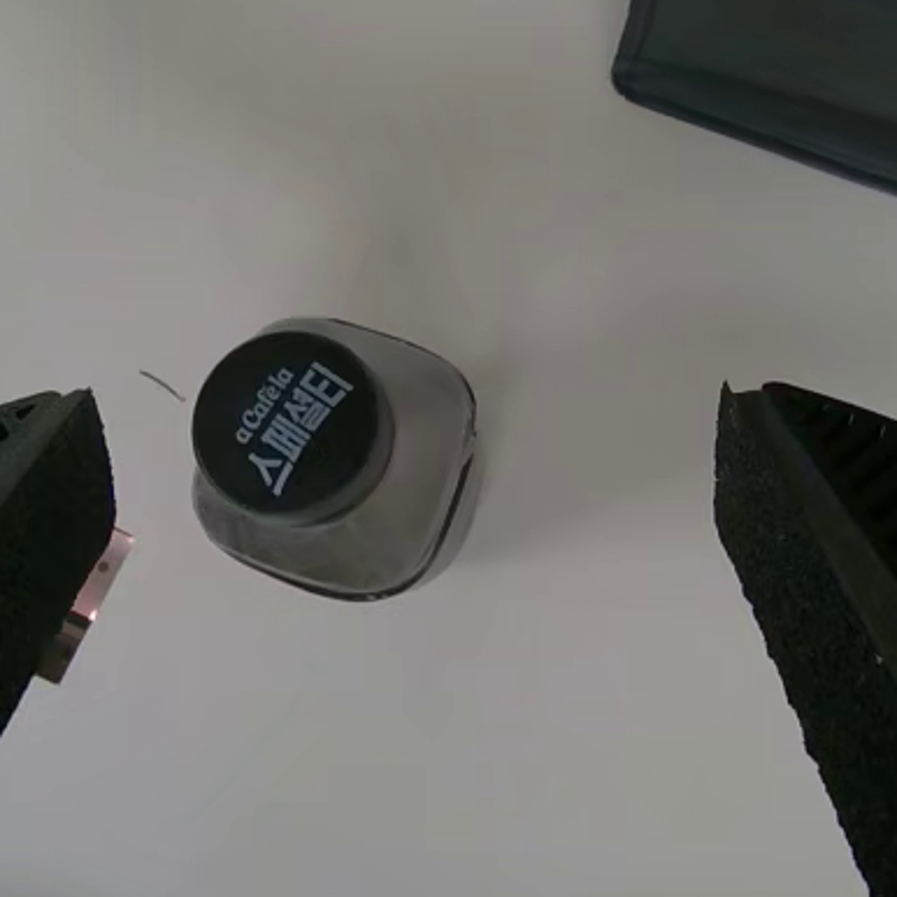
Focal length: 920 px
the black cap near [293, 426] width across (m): 0.040
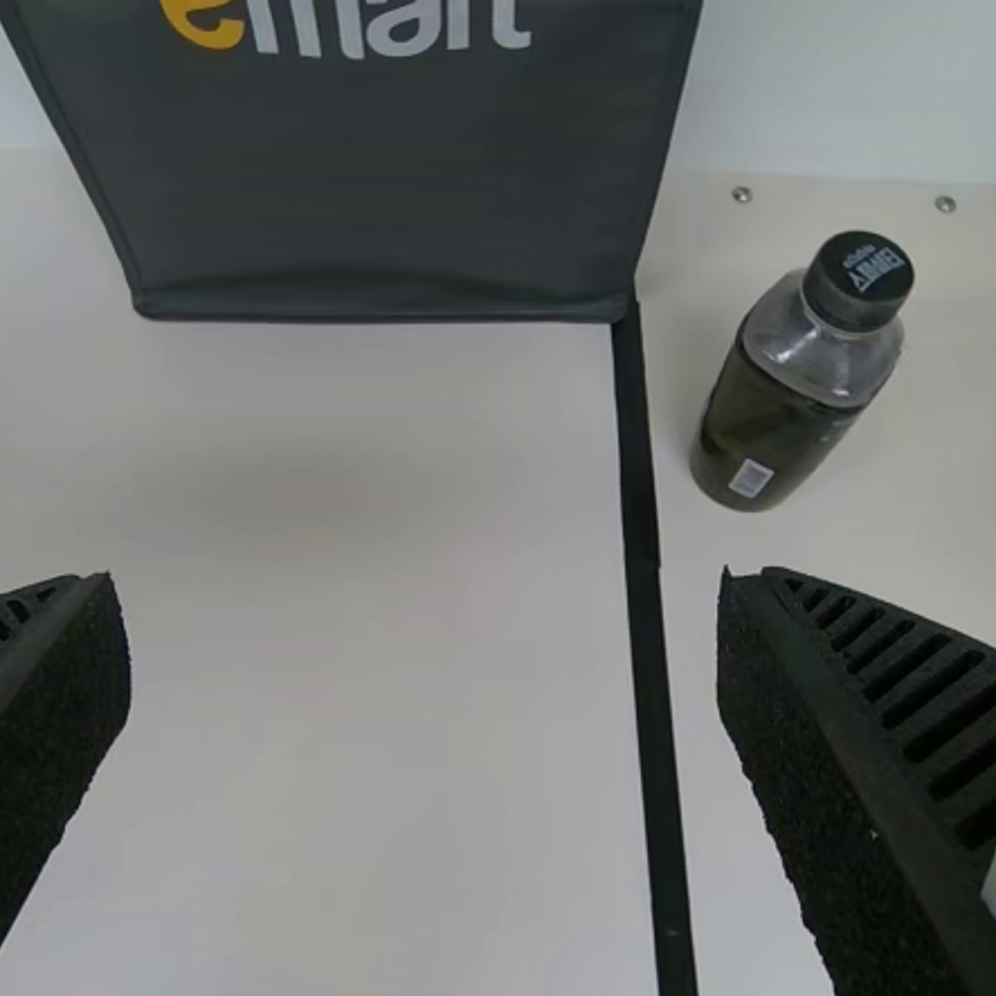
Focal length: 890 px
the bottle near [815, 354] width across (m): 0.064
